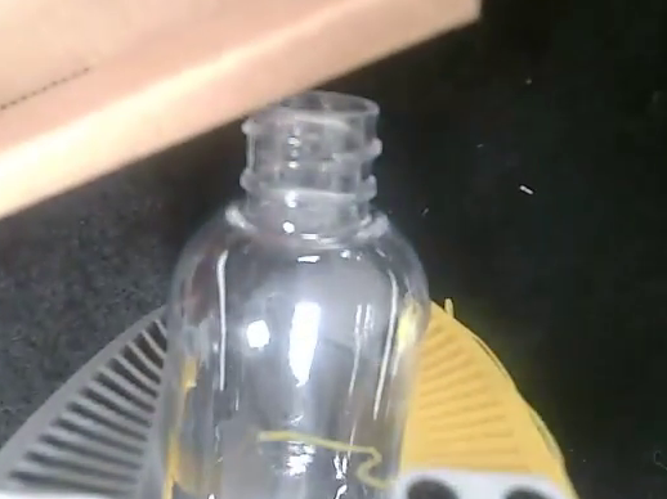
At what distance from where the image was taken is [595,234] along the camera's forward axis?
132mm

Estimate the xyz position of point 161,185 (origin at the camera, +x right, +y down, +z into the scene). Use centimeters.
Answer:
(-3.6, -1.3, 12.0)

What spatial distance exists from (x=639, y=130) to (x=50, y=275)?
0.13 meters

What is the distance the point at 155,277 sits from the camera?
0.13 metres

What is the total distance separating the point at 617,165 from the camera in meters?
0.13

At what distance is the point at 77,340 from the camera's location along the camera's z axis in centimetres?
13.4

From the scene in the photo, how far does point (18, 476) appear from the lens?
0.10 meters

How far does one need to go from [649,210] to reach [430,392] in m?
0.06

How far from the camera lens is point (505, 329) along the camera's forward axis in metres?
0.14

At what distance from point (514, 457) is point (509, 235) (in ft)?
0.15

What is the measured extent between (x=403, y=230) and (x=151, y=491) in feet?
0.24

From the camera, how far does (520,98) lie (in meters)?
0.12

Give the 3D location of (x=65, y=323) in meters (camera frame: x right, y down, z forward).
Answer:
(-0.062, 0.017, 0.132)

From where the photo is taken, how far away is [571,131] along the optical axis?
0.12 metres

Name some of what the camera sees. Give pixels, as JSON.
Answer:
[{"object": "clear bottle", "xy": [299, 351]}, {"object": "cardboard box", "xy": [151, 55]}]
